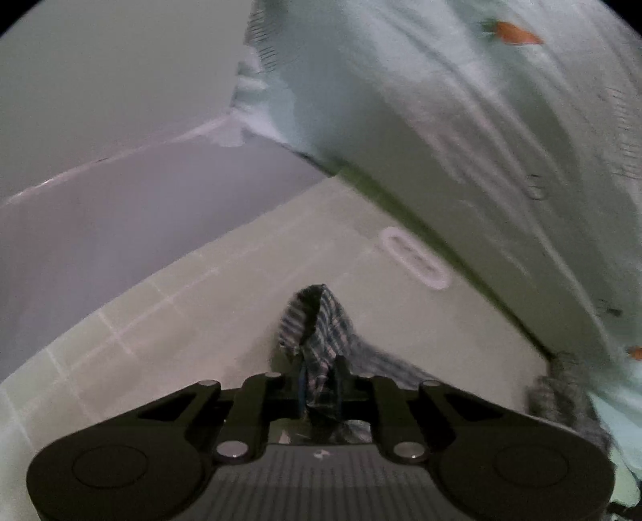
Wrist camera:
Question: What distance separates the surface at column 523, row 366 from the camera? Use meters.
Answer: 0.317 m

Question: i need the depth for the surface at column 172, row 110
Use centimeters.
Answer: 29.7 cm

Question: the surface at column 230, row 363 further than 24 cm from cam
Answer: no

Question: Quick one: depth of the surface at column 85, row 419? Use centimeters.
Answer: 12.0 cm

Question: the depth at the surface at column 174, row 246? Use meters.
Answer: 0.221 m

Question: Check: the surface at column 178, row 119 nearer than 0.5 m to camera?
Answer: yes

